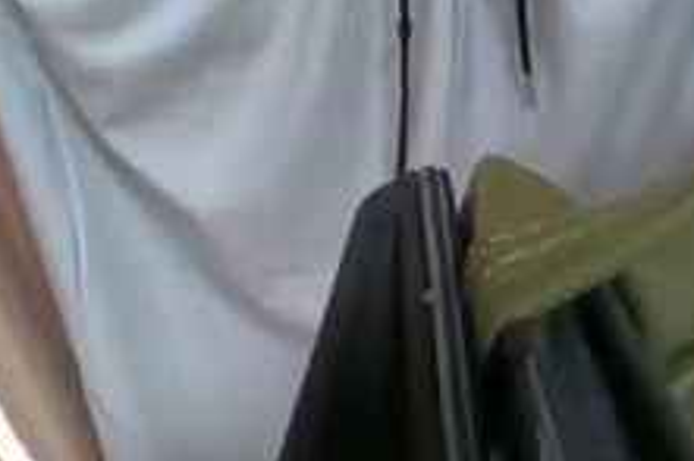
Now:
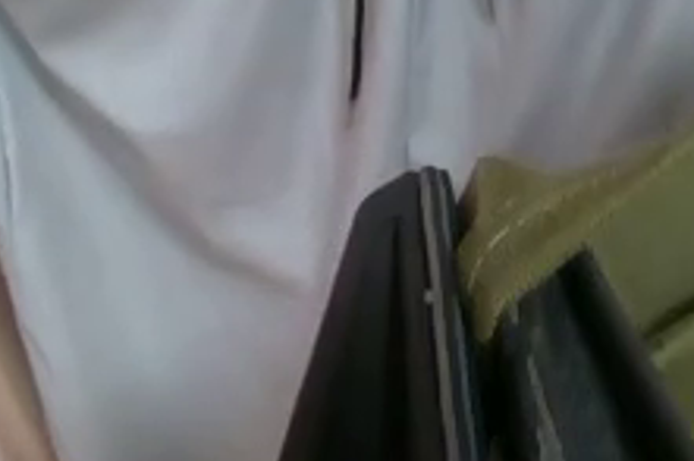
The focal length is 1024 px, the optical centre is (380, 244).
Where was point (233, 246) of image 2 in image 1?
[286, 316]
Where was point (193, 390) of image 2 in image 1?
[247, 451]
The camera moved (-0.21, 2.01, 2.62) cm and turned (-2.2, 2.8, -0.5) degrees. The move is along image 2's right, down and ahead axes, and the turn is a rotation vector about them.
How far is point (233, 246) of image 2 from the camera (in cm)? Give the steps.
Match in image 1: (286, 316)
Lens distortion: small
Corrected for the turn = (286, 316) rotated by (2.2, -2.8, 0.5) degrees = (235, 276)
Shift in y = 276 − 246 = 30 px
Pixels from centre = 276 − 244 = 32 px
Depth = (focal length × move down − pixels from centre × move ahead) / shift = (1024 × 2.01 − 32 × 2.62) / 30 = (2058.24 − 83.84) / 30 = 1974.4 / 30 = 65.8 cm
